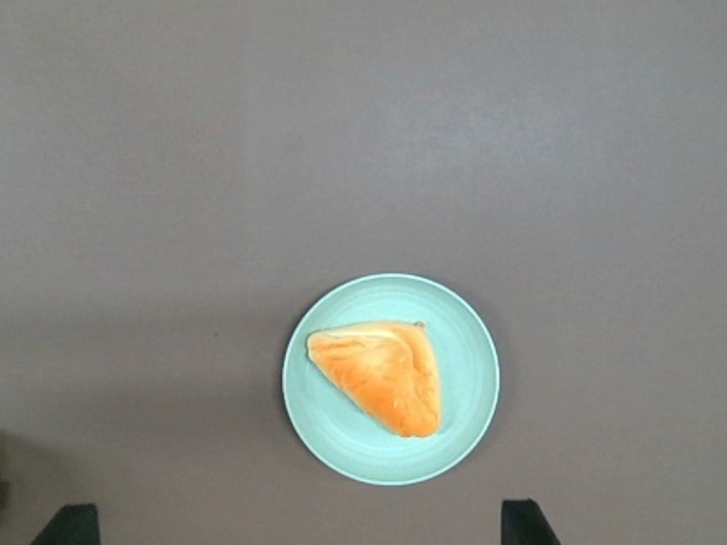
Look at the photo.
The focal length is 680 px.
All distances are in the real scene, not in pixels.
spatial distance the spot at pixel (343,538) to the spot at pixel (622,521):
10.8 inches
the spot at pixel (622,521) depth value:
26.4 inches
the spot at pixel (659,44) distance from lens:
24.9 inches
